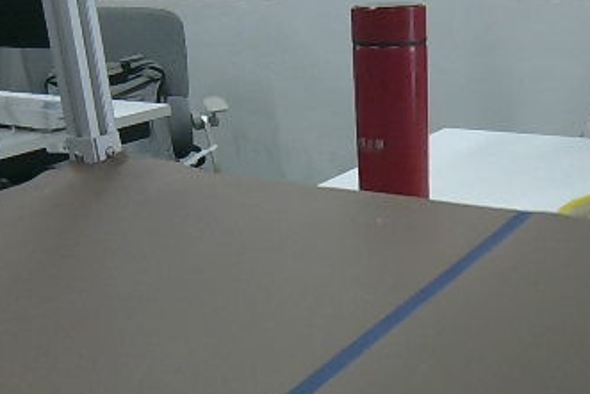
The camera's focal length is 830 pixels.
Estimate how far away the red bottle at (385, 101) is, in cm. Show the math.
Actual size ≈ 6.1 cm
Edge pixels: (356, 103), (427, 100)
Size in pixels = √((427 − 356)² + (103 − 100)²) = 71 px
Distance from the camera = focal length × actual size ÷ size in pixels = 830 × 6.1 ÷ 71 = 71.3 cm
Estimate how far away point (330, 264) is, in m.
0.492
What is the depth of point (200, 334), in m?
0.411
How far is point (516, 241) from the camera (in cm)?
51.3
